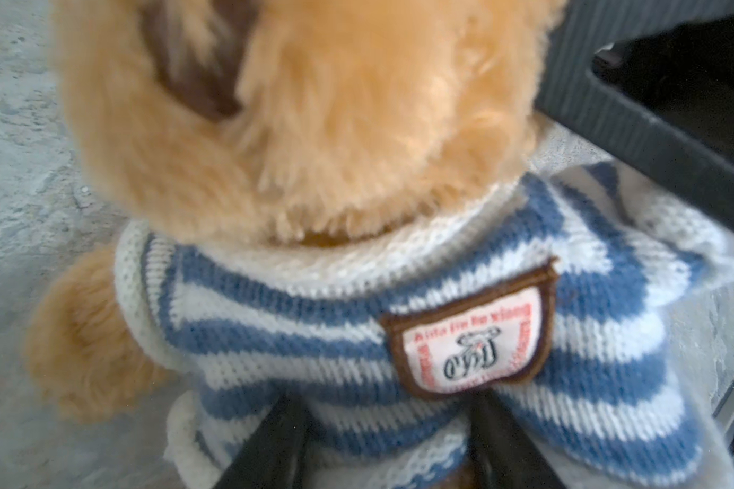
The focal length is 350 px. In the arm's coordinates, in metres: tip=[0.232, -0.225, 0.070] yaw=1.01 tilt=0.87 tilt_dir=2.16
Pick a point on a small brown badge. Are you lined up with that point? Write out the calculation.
Small brown badge: pixel (475, 343)
Where the gripper would land if it went straight down: (382, 405)
Gap right in the picture ≈ 0.004 m
Gap up in the picture ≈ 0.017 m
Picture right, in the arm's axes = (cos(yaw), sin(yaw)) = (cos(1.01), sin(1.01)) = (0.532, 0.847)
Picture up, in the arm's axes = (-sin(yaw), cos(yaw)) = (-0.847, 0.532)
Move = gap right * picture right + gap up * picture up = 0.004 * (0.532, 0.847) + 0.017 * (-0.847, 0.532) = (-0.012, 0.012) m
New position = tip + move = (0.232, -0.225) + (-0.012, 0.012) = (0.220, -0.213) m
Length of the move = sqrt((-0.012)^2 + 0.012^2) = 0.017 m
Lined up (within 0.02 m)? 0.017 < 0.02, so yes
